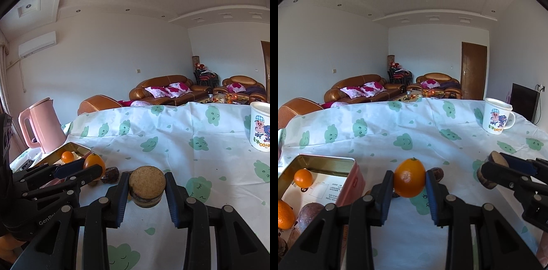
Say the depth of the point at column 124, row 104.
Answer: The camera is 1.60 m from the point at column 124, row 104.
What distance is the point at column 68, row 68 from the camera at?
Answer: Approximately 2.01 m.
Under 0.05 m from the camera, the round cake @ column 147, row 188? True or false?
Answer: false
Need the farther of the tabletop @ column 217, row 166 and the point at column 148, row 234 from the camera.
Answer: The tabletop @ column 217, row 166 is further.
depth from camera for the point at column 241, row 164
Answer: It's 0.18 m away.
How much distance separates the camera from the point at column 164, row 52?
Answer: That's 3.05 m.
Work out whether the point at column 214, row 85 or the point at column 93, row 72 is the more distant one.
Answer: The point at column 214, row 85.
